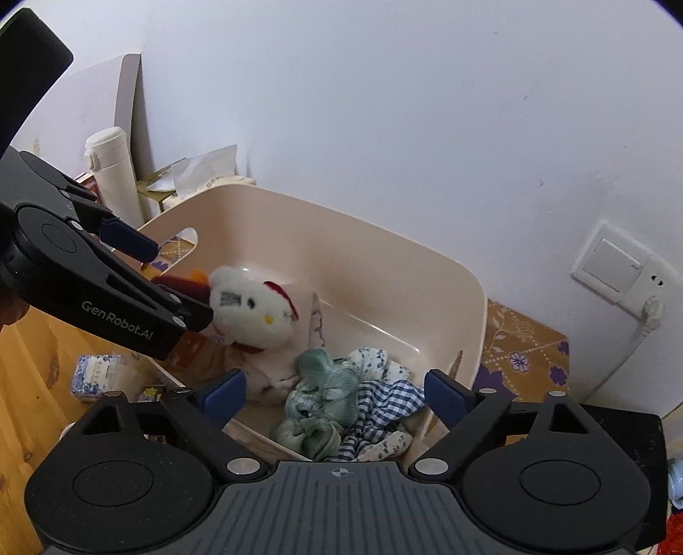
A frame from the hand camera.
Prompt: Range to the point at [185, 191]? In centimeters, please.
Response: 36.6 cm

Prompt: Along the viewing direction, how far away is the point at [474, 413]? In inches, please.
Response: 3.1 in

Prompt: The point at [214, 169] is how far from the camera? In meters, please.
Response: 0.391 m

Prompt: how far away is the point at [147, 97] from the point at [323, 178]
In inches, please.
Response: 16.2 in

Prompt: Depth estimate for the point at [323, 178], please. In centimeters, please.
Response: 41.2 cm

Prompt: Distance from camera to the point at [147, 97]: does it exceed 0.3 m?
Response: yes

